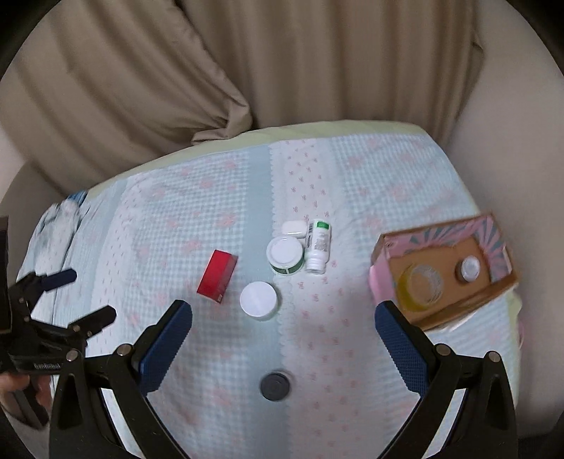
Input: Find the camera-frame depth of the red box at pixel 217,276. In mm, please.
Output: 421 mm
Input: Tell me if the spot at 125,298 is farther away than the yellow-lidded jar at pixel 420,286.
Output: yep
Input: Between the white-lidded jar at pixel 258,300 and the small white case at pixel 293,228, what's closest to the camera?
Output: the white-lidded jar
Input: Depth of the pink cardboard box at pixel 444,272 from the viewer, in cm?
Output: 37.7 cm
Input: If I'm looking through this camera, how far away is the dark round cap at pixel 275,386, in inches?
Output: 12.0 in
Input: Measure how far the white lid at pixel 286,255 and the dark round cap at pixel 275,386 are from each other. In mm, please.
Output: 241 mm
